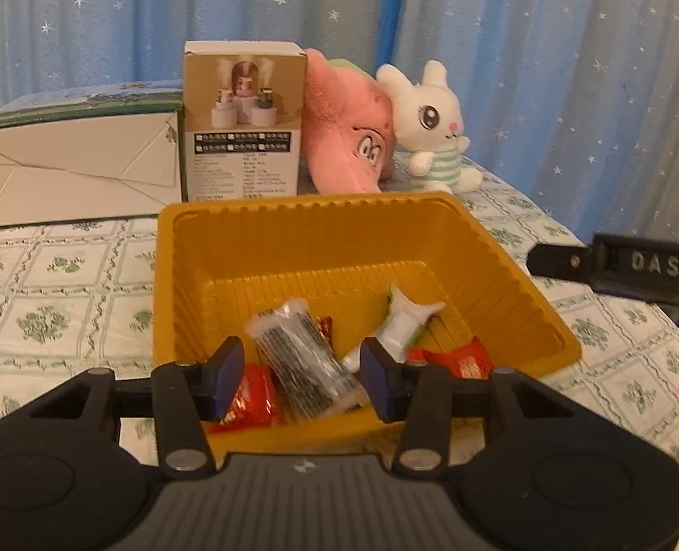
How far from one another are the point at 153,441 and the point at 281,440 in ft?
0.329

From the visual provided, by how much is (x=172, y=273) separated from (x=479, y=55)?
666mm

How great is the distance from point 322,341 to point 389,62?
543 millimetres

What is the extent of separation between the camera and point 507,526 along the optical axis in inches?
1.79

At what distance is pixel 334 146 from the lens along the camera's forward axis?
457 millimetres

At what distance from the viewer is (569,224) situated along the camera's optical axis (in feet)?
2.807

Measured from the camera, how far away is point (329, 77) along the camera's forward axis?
0.422m

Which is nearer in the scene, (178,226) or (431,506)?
(431,506)

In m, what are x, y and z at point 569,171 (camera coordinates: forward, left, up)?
(0.790, -0.536, 0.227)

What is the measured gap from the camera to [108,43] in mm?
556

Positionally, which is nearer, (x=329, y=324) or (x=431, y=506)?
(x=431, y=506)

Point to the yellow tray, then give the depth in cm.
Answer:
(502,253), 31.8 cm

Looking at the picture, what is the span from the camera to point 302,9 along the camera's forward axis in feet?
1.860

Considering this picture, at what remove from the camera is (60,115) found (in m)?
0.316

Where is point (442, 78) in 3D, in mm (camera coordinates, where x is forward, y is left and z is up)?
(484, -145, 263)

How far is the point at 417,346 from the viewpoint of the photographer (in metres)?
0.303

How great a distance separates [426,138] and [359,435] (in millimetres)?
381

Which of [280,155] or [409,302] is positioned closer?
[409,302]
